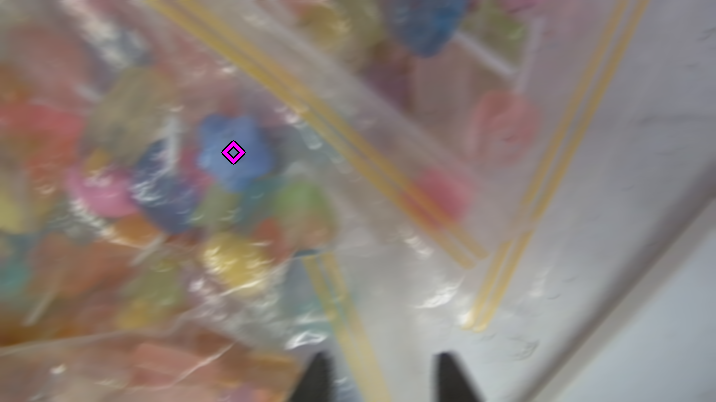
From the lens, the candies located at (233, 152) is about 3.9 in away.
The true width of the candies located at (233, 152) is 0.9 in.
